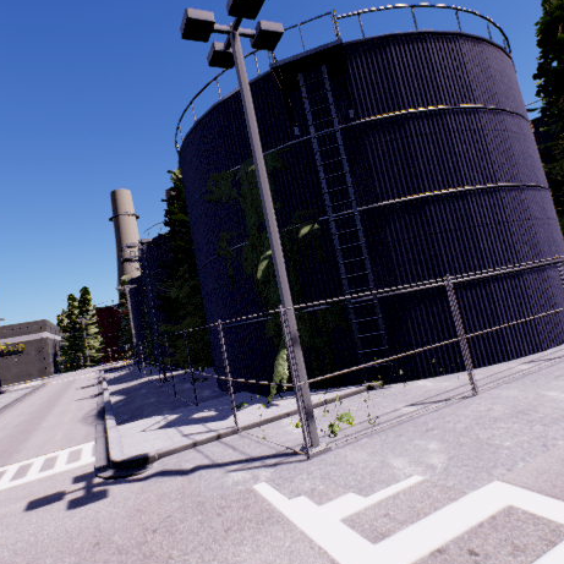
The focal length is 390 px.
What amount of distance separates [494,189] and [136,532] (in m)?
14.7

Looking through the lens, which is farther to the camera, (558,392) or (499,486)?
(558,392)

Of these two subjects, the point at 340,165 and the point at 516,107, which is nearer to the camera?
the point at 340,165

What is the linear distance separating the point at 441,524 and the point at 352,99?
1307 centimetres

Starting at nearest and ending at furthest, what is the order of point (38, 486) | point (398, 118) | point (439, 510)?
1. point (439, 510)
2. point (38, 486)
3. point (398, 118)

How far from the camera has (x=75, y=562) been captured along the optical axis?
20.2ft

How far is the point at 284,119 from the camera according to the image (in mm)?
14576

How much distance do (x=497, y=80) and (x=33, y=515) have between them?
795 inches

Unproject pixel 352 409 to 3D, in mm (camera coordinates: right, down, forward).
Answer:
(2003, 3547, 11178)

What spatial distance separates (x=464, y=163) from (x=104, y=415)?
18.9 metres

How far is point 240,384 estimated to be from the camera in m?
16.8

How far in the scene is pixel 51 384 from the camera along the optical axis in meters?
51.9

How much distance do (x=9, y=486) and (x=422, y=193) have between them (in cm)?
1521

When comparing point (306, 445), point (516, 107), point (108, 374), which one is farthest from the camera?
point (108, 374)

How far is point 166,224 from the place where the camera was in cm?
2844

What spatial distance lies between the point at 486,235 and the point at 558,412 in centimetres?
731

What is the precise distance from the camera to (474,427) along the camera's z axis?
8058 millimetres

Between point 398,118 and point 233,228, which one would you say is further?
point 233,228

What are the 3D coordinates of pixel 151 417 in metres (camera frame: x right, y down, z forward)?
(-4.92, 5.07, 14.93)

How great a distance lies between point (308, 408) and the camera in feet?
27.9

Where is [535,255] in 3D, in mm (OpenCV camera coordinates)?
(9331, -1034, 14424)

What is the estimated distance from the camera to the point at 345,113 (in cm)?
1395

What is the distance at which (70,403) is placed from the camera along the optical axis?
27.2 metres
